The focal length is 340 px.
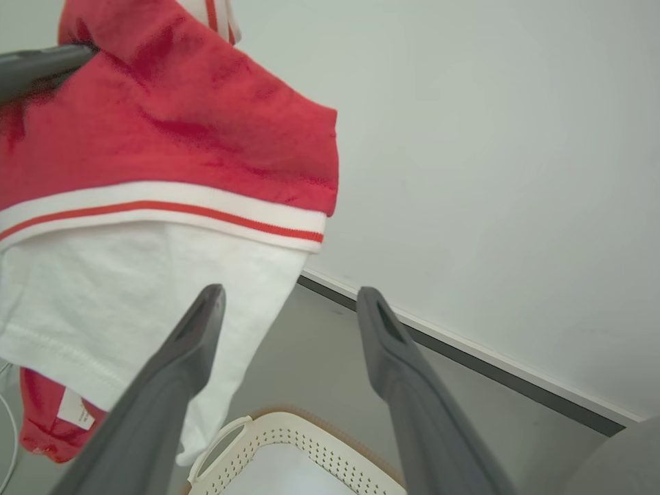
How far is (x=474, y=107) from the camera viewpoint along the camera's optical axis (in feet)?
1.875

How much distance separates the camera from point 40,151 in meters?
0.117

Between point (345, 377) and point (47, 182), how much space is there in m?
0.735

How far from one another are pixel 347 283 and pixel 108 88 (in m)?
0.856

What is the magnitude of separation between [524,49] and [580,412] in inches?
24.88

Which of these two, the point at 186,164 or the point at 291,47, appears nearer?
the point at 186,164

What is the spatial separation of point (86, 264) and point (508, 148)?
59.9 cm

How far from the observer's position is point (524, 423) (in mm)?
656

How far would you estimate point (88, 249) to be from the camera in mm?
121

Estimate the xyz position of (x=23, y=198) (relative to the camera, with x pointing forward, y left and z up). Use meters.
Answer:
(0.117, 0.118, 0.020)

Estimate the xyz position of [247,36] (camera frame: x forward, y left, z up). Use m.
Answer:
(0.814, 0.197, 0.502)

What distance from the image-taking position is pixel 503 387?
0.728 m

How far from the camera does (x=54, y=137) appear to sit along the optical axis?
116mm

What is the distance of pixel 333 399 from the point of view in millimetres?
711

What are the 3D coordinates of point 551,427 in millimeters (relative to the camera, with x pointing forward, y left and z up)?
(647, -426, -345)

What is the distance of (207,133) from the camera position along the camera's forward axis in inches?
4.64

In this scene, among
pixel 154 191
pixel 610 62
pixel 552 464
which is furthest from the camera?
pixel 552 464

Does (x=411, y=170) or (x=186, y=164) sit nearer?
(x=186, y=164)

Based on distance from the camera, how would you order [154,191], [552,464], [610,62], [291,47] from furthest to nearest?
[291,47], [552,464], [610,62], [154,191]

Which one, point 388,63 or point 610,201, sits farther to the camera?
point 388,63

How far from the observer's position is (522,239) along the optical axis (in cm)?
60.0

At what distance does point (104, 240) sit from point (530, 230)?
62.4 centimetres
